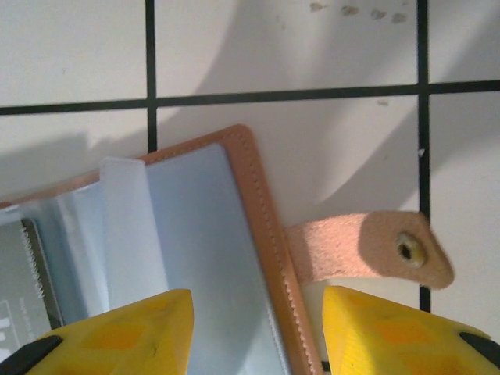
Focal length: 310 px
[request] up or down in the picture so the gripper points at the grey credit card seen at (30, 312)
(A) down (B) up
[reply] (A) down
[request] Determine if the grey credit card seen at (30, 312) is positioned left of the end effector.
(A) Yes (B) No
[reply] (A) Yes
